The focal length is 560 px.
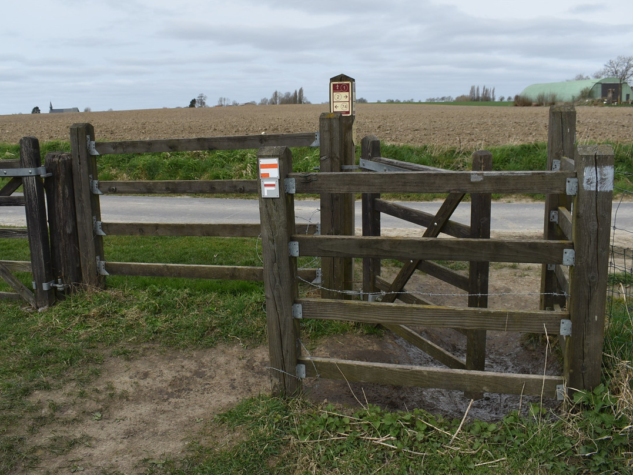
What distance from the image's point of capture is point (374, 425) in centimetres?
338

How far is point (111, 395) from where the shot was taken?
4202mm

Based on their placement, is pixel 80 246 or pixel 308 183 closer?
pixel 308 183

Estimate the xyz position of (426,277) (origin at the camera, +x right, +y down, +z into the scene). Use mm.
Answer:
(1449, 523, 7321)

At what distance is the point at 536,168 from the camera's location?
13.4m

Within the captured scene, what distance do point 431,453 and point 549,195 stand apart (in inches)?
102

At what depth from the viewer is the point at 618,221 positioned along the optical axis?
9.60 metres

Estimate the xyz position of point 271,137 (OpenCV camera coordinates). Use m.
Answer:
(-0.45, -0.99, 5.47)

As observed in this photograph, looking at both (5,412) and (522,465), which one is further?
(5,412)

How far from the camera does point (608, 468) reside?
2.98m

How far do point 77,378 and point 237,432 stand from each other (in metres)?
1.68

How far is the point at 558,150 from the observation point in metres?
4.57

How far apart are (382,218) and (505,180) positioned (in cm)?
716

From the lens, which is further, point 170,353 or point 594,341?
point 170,353

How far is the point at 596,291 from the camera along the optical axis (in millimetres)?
3130

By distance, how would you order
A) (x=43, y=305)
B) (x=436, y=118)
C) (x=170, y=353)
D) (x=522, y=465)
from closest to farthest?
1. (x=522, y=465)
2. (x=170, y=353)
3. (x=43, y=305)
4. (x=436, y=118)

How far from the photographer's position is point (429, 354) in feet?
15.9

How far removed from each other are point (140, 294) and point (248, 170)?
8022 millimetres

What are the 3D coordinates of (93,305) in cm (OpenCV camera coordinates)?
(-234, 71, 584)

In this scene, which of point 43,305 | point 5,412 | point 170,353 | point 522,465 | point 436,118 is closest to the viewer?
point 522,465

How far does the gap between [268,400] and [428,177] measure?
6.05ft

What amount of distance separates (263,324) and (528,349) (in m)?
2.54

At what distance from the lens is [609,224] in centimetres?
307
